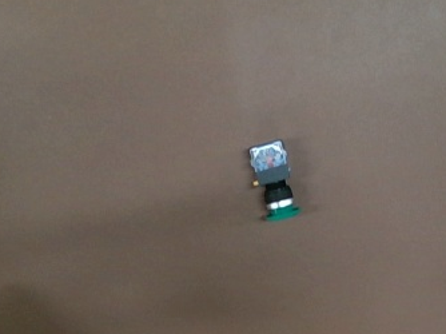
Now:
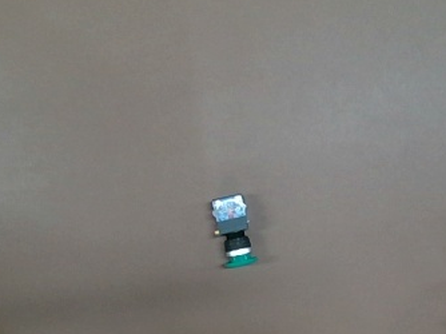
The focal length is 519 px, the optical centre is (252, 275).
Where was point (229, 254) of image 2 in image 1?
[269, 206]
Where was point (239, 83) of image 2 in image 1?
[274, 10]
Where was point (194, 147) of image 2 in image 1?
[226, 88]
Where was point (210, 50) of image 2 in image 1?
out of view
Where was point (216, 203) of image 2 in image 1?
[254, 151]
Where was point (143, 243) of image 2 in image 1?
[176, 198]
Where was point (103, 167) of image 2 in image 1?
[128, 116]
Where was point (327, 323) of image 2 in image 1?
[377, 275]
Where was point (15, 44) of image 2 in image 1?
out of view
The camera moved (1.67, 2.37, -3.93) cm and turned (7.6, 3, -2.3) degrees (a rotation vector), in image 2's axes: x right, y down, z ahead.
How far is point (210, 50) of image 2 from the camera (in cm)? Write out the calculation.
Same point in image 1: out of view, so can't triangulate
Depth: about 55.9 cm
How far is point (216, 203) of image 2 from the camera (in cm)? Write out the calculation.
Same point in image 1: (254, 151)
Lens distortion: small
Without the rotation = (254, 151) rotated by (-7.6, -3, 2.3) degrees = (231, 221)
Shift in y = 221 - 203 = 18 px
Pixels from centre = 221 - 275 = -54 px
Depth = (focal length * move down - pixels from centre * move ahead) / shift = (519 * 2.37 - (-54) * (-3.93)) / 18 = (1230.03 - 212.22) / 18 = 1017.81 / 18 = 56.5 cm
